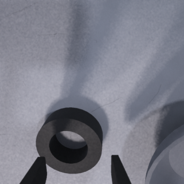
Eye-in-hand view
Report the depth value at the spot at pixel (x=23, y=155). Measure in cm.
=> 18.2
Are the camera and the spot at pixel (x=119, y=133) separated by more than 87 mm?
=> yes
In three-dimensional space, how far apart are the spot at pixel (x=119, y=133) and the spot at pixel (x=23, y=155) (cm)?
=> 9.8
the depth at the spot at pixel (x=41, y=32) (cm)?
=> 13.7
